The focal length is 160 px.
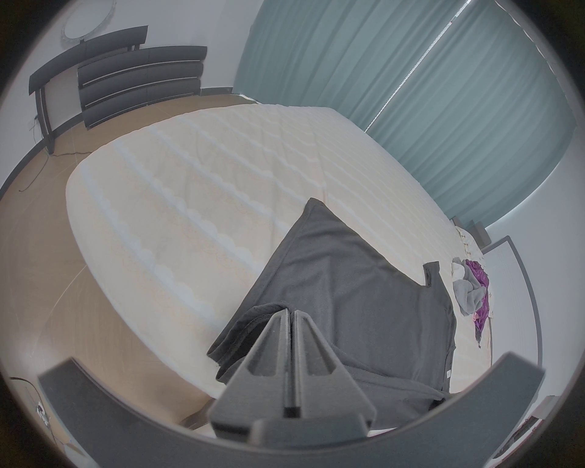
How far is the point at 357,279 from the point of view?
9.62 inches

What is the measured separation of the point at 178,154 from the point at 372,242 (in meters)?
0.415

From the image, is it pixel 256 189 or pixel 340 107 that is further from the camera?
pixel 340 107

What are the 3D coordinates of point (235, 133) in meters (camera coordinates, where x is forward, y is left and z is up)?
(0.319, 0.132, 0.234)

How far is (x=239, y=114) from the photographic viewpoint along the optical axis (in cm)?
37.3

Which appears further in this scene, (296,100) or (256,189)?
(296,100)

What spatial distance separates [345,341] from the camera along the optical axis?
0.183 metres

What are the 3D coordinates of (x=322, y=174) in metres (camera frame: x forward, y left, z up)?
(0.362, -0.072, 0.143)

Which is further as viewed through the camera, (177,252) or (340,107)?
(340,107)

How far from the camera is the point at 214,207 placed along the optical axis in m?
0.206

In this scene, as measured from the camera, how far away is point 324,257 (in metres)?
0.237

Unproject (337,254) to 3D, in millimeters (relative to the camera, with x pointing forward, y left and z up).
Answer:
(250, -73, -33)

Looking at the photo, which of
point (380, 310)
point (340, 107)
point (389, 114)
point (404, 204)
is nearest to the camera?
point (380, 310)

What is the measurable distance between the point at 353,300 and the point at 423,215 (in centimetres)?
69.5

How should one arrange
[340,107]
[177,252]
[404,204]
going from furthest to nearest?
[340,107] > [404,204] > [177,252]

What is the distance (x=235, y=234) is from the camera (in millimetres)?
200

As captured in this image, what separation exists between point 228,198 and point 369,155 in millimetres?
717

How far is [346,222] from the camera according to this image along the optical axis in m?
0.312

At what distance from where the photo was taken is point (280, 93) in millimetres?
1384

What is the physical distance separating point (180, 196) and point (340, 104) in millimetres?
1620

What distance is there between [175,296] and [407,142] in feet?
5.587

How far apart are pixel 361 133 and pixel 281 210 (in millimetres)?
1037

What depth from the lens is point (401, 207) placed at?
1.660 feet
